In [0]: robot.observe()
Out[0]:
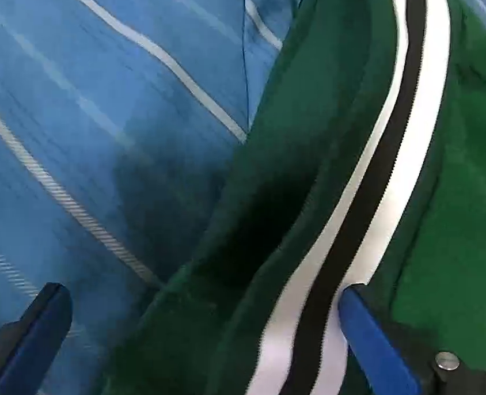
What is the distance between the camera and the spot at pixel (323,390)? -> Approx. 107 mm
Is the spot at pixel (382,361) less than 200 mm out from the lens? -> Yes
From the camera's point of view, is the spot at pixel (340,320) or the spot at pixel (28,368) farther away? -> The spot at pixel (340,320)
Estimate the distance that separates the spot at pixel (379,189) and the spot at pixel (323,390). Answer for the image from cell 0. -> Approx. 71 mm
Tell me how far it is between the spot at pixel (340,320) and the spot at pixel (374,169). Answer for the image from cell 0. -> Approx. 51 mm
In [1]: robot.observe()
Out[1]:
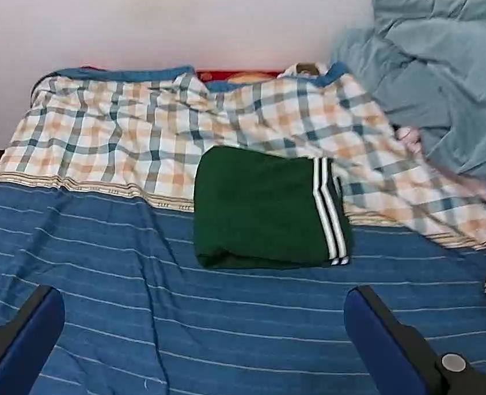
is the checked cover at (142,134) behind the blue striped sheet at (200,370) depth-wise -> Yes
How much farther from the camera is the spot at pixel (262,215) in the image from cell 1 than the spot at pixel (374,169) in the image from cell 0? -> 596 mm
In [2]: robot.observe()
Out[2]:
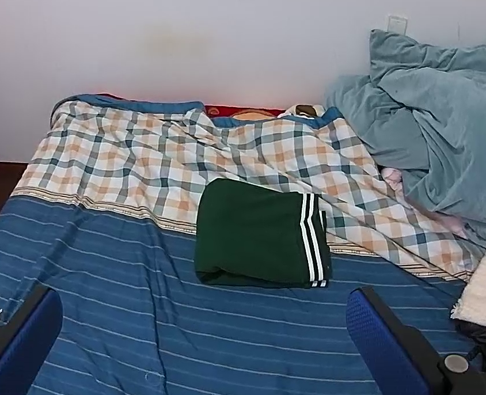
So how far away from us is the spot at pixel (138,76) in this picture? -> Approx. 1210 mm
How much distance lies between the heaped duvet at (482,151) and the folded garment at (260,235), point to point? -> Approx. 590 mm
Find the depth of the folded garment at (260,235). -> Approx. 830 mm
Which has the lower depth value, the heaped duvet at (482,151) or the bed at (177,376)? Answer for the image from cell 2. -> The bed
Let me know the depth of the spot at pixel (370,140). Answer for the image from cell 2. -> Approx. 991 mm
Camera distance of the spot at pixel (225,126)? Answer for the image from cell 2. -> Approx. 1167 mm
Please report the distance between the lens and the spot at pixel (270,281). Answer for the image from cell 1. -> Approx. 660 mm
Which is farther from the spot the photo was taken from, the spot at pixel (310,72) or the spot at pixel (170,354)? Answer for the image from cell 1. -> The spot at pixel (310,72)
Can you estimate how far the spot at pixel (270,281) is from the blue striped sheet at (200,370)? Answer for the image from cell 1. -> Approx. 213 mm
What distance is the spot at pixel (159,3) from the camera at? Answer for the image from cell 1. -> Approx. 966 mm
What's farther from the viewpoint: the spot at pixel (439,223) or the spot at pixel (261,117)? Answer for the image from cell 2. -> The spot at pixel (261,117)
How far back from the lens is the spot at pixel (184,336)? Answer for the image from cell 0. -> Approx. 105 mm
